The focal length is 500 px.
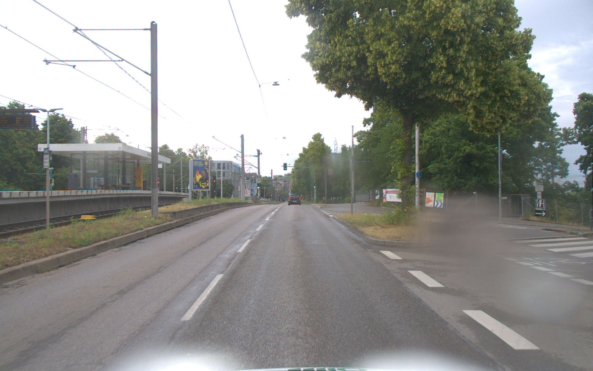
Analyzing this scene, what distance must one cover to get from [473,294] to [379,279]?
1.63 meters

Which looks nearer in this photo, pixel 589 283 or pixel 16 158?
pixel 589 283

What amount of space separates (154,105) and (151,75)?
44.5 inches

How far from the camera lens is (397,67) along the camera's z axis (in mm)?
14371

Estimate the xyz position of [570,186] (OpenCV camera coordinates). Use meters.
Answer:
(24.32, 0.34, 45.11)

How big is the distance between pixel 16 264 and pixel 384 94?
12.1 meters

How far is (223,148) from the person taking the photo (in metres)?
55.4

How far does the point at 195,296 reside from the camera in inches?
269

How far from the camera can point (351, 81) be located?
609 inches

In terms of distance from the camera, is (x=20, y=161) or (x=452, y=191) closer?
(x=452, y=191)

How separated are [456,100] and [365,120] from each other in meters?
35.7

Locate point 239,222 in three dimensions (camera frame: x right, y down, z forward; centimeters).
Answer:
(-273, 167, 2213)

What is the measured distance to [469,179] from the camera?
35.0 meters

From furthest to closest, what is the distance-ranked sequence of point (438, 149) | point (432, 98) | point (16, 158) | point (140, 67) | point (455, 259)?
point (16, 158) > point (438, 149) > point (140, 67) > point (432, 98) > point (455, 259)

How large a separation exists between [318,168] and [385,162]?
40.7 metres

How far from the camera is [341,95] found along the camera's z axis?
58.3ft

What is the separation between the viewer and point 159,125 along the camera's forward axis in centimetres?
1968

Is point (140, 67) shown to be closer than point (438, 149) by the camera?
Yes

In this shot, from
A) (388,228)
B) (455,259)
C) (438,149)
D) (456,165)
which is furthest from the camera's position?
(438,149)

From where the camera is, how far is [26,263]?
8842 mm

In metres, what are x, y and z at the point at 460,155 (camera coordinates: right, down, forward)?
(10.93, -1.79, 34.31)

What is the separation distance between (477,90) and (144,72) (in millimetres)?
12382

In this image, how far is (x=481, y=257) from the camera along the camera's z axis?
439 inches
